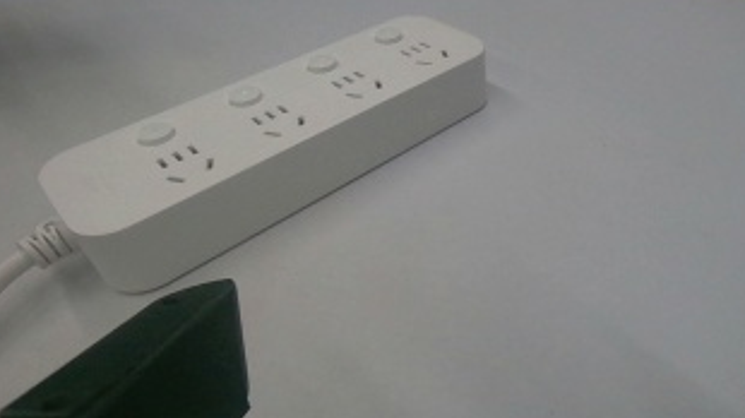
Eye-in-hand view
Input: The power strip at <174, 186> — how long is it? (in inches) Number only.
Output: 7.6
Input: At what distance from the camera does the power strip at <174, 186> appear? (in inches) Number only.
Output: 7.7
